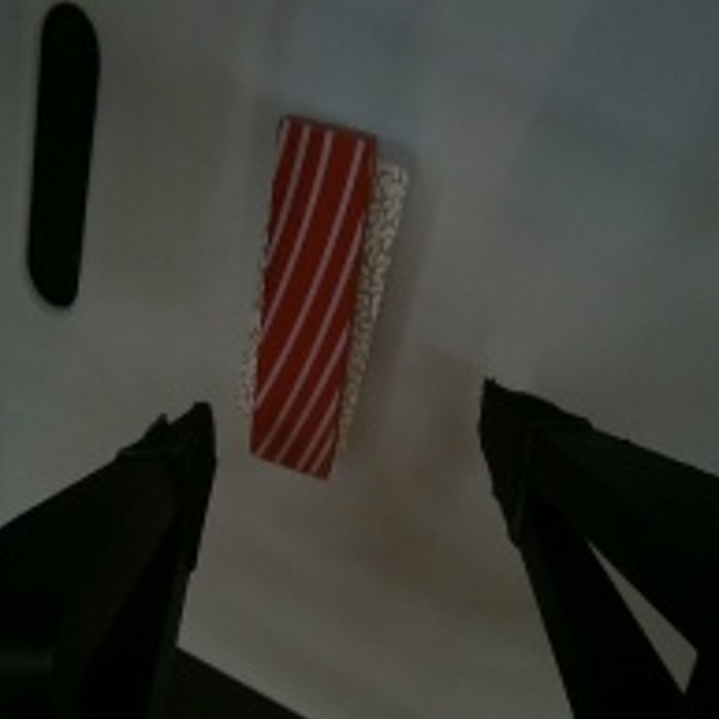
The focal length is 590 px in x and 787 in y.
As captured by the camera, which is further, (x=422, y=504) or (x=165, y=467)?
(x=422, y=504)

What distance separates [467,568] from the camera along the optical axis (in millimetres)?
215

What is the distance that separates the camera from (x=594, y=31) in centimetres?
16.1

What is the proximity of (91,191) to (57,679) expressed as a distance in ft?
0.557

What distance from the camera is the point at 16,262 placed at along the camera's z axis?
0.732 ft

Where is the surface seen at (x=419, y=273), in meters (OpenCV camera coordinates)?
(0.019, -0.021, 0.189)

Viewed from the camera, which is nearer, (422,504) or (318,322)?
(318,322)

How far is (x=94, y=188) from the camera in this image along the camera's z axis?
0.677 feet

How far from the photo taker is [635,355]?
0.182 meters

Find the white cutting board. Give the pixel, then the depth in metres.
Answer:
(586,102), 0.166 metres

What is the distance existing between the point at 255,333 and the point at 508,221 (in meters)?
0.080

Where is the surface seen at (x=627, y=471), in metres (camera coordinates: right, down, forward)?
(0.044, 0.014, 0.100)

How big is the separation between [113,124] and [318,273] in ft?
0.309

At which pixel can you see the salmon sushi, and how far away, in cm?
[325, 288], 16.2 cm

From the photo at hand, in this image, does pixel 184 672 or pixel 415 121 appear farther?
pixel 184 672

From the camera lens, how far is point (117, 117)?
197 mm

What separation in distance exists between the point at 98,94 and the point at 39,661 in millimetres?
169

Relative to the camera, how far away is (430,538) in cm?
21.5

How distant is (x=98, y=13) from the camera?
18.9 cm
